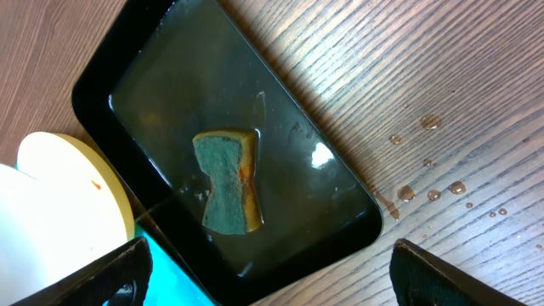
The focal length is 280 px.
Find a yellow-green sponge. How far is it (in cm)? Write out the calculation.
Location: (228, 180)
Endpoints: (224, 130), (230, 234)
Apparent size = sqrt((230 - 224)**2 + (234 - 130)**2) = 104 px
Physical size ~ 9.8 cm
Distance from the camera = focal length * physical size / apparent size = 280 * 9.8 / 104 = 26.4 cm
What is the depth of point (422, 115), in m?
0.204
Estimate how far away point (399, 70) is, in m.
0.202
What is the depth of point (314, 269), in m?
0.239
